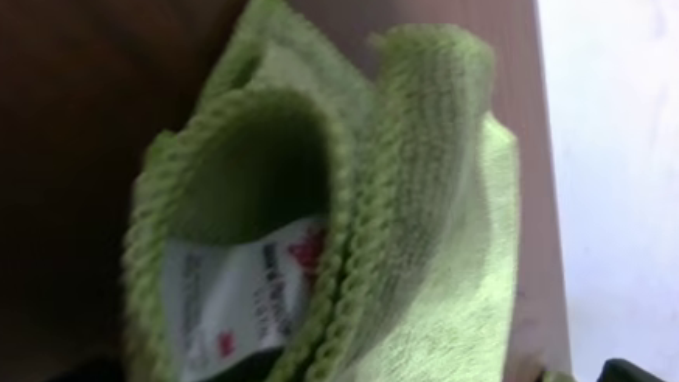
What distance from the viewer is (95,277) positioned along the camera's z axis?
0.104 m

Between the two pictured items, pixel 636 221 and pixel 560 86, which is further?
pixel 636 221

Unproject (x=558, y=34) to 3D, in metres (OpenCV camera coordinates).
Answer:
(0.150, -0.107, 0.343)

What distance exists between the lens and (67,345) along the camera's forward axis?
0.338 ft

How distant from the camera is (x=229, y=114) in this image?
86 mm

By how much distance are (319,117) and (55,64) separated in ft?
0.153

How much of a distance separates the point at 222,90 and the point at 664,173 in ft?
1.342

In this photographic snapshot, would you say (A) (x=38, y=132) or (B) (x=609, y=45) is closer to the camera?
(A) (x=38, y=132)

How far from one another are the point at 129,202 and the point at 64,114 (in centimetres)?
2.2

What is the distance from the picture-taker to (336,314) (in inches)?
3.07

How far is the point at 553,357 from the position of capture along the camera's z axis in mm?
657

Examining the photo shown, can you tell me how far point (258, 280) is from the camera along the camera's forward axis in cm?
8.4

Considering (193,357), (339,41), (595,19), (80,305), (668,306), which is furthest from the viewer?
(668,306)

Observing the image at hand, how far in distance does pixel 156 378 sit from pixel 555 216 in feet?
1.440

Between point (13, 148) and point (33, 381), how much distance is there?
4.7 centimetres

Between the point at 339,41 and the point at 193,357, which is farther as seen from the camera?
the point at 339,41

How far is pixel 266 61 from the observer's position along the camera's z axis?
11.7cm

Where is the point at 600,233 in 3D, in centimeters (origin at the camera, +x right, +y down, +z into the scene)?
(26.2, 4.3, 49.6)

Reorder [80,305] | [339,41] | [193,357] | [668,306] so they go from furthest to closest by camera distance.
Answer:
[668,306]
[339,41]
[80,305]
[193,357]

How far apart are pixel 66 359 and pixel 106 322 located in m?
0.010

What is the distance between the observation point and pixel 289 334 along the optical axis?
78 mm

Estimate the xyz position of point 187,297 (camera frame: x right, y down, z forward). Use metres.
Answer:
(-0.024, 0.017, 0.082)

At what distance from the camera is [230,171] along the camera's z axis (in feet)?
0.292
